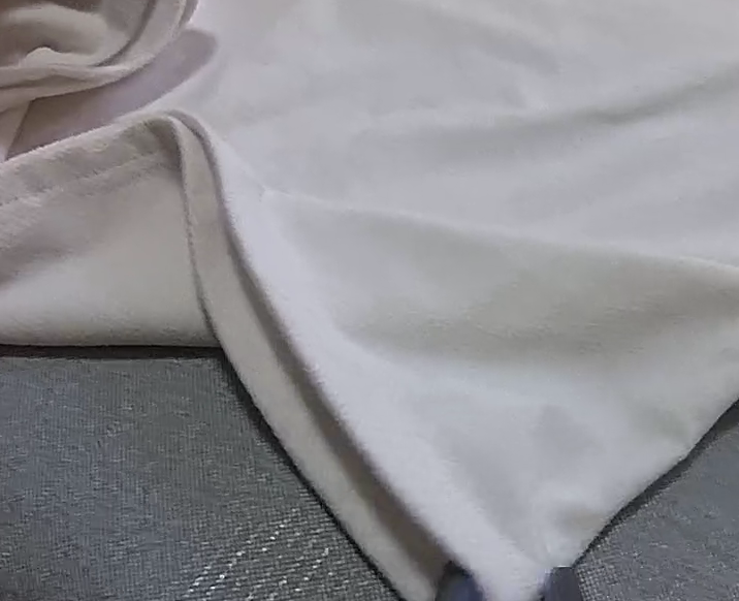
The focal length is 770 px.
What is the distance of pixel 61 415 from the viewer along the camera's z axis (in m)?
0.20

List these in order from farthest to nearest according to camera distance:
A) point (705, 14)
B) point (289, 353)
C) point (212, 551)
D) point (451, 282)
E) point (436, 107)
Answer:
point (705, 14), point (436, 107), point (451, 282), point (289, 353), point (212, 551)

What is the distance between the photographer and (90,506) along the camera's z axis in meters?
0.18

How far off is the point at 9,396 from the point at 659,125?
0.24 meters

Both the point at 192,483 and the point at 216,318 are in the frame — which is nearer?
the point at 192,483

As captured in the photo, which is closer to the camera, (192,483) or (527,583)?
(527,583)

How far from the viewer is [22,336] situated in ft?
0.70

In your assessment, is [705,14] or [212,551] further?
[705,14]

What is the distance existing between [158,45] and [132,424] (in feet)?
0.52

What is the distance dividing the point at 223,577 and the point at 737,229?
0.647ft

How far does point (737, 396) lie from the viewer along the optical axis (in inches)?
7.72

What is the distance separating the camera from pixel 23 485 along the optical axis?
0.612ft

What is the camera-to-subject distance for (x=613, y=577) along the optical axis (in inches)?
6.64

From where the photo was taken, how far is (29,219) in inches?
7.81

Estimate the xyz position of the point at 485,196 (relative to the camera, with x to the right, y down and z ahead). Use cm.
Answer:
(3.7, -3.4, 24.9)

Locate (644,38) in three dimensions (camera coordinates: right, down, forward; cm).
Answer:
(11.9, -12.2, 32.1)

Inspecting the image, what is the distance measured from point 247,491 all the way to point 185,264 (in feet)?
0.22

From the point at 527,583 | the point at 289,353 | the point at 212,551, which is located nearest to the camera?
the point at 527,583

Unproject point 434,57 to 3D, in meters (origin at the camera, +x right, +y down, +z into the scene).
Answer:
(0.023, -0.098, 0.301)

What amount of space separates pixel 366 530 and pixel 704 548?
0.09 m

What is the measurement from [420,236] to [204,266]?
0.06m

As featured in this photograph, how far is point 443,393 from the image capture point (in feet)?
0.64

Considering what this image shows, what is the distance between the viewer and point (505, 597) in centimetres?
14.0
